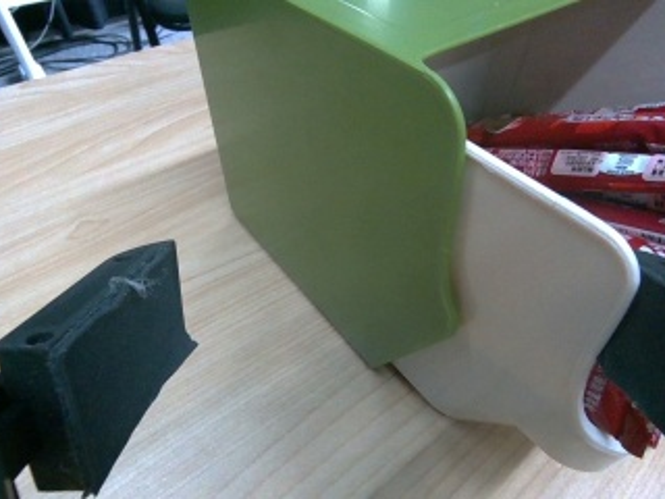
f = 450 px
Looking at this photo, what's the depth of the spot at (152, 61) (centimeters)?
37.6

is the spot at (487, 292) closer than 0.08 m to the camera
no

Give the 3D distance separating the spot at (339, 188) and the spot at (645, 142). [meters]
0.099

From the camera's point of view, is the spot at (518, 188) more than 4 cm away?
yes

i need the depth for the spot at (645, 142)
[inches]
5.5

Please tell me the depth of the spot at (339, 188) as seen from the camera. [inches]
5.4

